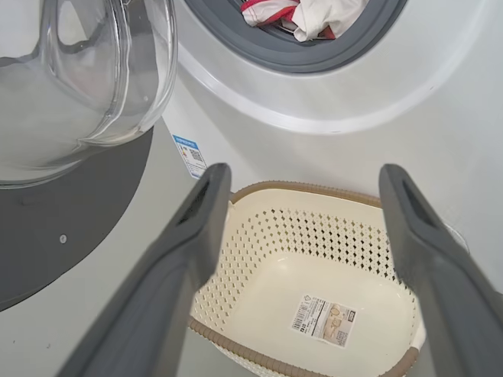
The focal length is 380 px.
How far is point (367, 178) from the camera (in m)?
0.491
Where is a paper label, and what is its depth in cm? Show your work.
Location: (325, 319)
Edge pixels: (296, 310), (351, 329)
Apparent size = √((351 − 296)² + (329 − 310)²) = 58 px
Real size ≈ 8.4 cm
Depth = focal length × real size ÷ apparent size = 380 × 8.4 ÷ 58 = 55.0 cm
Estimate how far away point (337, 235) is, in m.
0.561
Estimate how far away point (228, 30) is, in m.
0.492
